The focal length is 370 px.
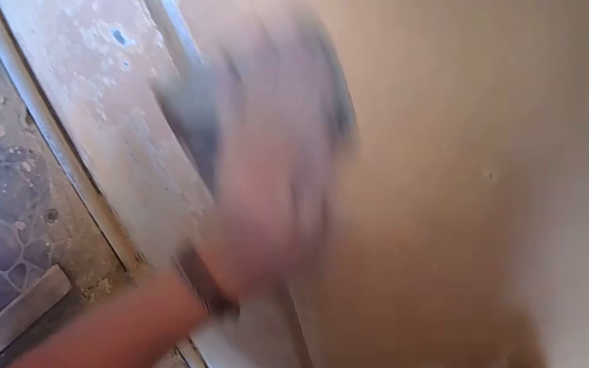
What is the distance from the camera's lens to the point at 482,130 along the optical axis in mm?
153

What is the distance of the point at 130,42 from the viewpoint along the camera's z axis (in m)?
0.247

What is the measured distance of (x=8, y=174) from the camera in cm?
34.7

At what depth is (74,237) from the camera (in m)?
0.421
